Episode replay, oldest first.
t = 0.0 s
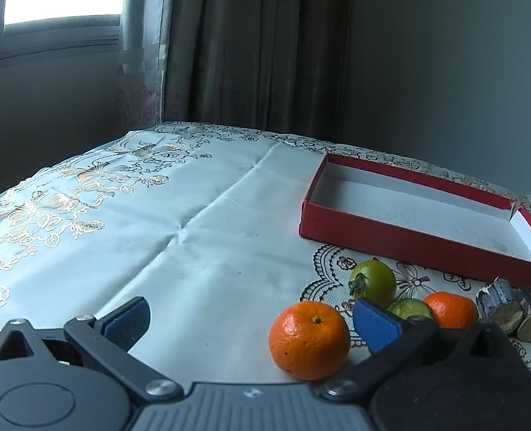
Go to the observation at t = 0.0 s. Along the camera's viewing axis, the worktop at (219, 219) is 292 mm out.
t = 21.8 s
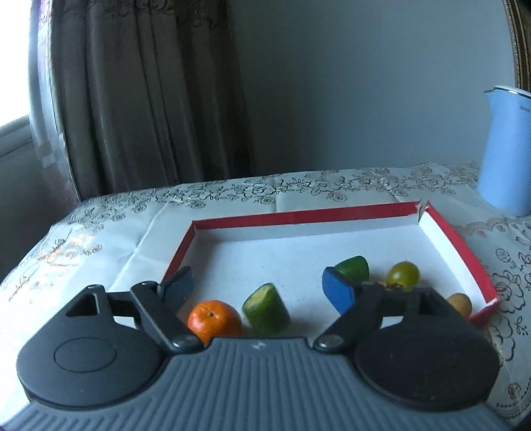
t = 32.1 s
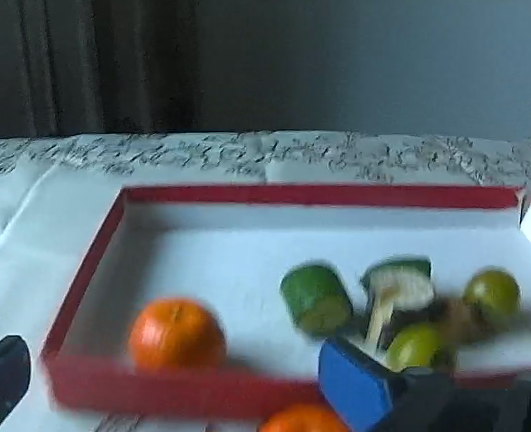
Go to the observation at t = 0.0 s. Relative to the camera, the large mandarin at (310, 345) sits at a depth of 139 mm.
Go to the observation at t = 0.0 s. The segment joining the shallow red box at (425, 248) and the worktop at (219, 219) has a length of 193 mm.
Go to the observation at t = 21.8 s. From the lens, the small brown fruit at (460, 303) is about 149 mm away.
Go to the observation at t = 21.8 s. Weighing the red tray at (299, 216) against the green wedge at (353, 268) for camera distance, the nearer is the green wedge.
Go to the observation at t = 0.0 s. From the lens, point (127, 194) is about 324 mm away.
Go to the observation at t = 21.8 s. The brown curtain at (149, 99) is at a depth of 671 mm.
